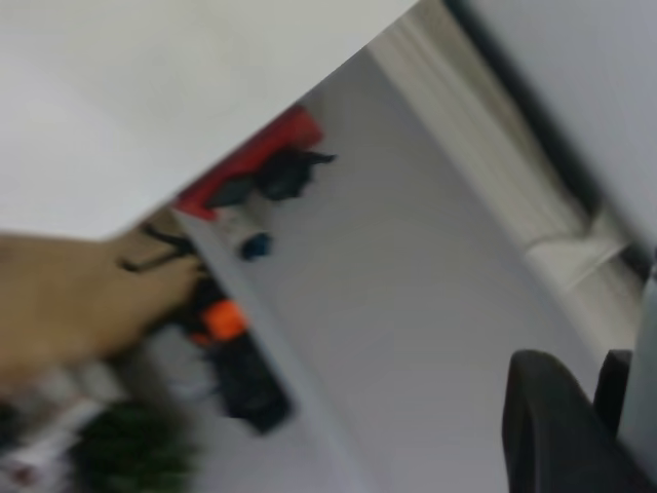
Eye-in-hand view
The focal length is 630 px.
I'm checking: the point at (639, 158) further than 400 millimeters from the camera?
Yes.
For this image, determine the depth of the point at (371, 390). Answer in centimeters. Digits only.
137.2
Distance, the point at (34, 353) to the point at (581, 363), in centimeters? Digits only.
243.6
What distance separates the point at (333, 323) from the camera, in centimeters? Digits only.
140.1
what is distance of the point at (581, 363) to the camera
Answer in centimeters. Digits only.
126.5
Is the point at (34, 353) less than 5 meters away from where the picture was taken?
Yes.
